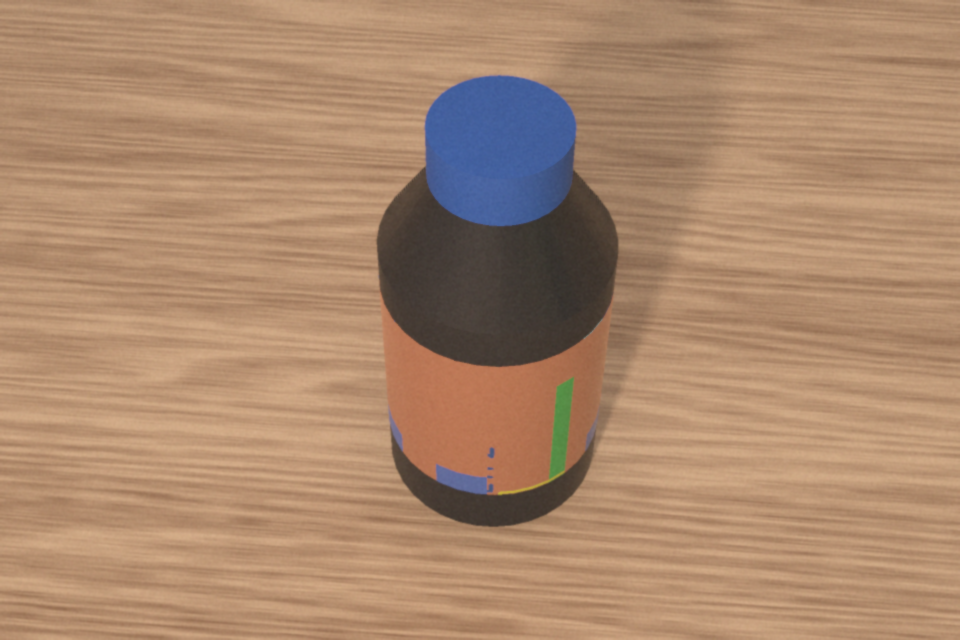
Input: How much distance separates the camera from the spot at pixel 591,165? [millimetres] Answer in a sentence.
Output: As far as I can tell, the spot at pixel 591,165 is 421 millimeters from the camera.
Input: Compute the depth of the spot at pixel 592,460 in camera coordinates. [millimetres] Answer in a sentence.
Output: The picture puts the spot at pixel 592,460 at a depth of 352 millimeters.
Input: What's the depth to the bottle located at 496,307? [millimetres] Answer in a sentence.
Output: In camera coordinates, the bottle located at 496,307 has a depth of 279 millimeters.
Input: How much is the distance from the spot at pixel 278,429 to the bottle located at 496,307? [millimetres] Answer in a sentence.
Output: The straight-line distance between the spot at pixel 278,429 and the bottle located at 496,307 is 101 millimeters.
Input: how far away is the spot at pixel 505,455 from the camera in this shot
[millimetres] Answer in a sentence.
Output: Along the camera's viewing axis, the spot at pixel 505,455 is 316 millimeters out.
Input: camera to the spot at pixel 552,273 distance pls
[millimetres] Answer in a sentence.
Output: The z-distance from the camera to the spot at pixel 552,273 is 280 millimeters.
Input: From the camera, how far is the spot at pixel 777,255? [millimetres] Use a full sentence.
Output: The distance between the camera and the spot at pixel 777,255 comes out to 398 millimeters.
